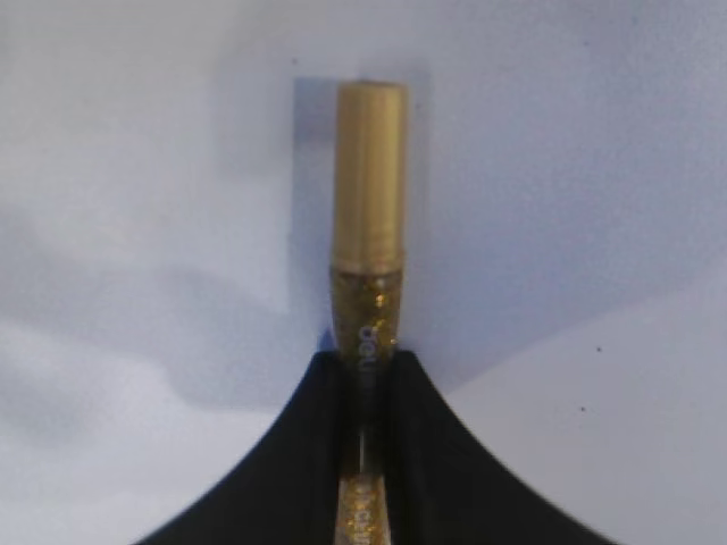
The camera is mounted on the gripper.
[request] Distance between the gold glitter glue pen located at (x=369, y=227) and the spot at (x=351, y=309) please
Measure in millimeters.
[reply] 16 mm
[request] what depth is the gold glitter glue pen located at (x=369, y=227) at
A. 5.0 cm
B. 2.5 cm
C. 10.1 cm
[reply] C. 10.1 cm
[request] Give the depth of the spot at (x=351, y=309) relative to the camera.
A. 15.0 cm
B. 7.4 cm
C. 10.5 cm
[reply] C. 10.5 cm
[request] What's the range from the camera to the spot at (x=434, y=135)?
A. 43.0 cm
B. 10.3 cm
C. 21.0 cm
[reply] B. 10.3 cm
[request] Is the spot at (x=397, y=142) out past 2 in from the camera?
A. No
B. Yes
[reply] B. Yes
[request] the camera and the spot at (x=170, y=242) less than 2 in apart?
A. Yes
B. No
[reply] B. No
